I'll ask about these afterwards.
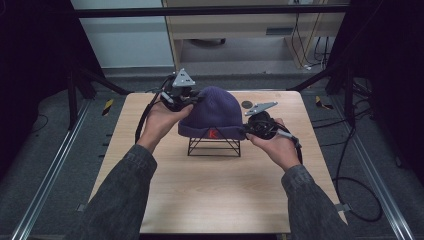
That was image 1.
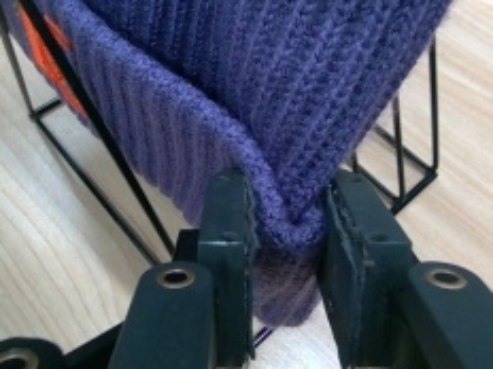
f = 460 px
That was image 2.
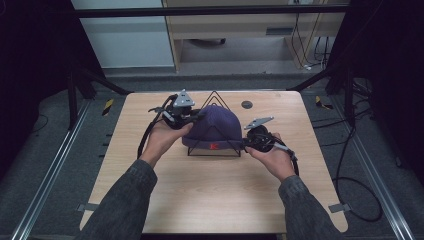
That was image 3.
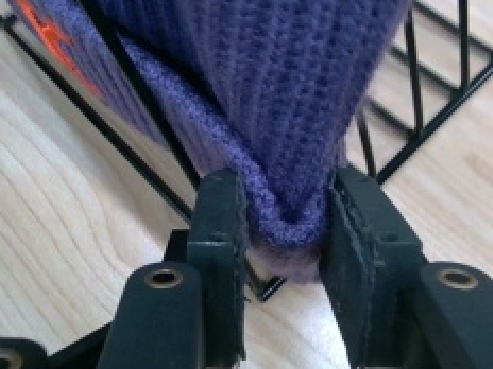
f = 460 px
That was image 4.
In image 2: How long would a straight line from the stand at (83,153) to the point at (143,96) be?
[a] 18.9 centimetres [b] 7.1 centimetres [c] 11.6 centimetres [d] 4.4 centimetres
a
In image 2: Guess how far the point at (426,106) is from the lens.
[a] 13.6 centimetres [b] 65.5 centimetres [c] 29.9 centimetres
c
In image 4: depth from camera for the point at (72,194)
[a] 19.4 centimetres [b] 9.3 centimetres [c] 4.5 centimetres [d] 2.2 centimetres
a
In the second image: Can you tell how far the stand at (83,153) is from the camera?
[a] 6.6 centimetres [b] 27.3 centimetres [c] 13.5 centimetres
b
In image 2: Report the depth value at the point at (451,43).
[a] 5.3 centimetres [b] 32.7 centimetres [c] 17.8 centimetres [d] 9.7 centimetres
b
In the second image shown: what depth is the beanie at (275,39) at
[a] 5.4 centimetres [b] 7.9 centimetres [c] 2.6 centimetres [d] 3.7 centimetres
b
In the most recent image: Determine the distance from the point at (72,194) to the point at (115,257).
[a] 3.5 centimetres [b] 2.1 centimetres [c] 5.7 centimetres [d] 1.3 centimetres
a
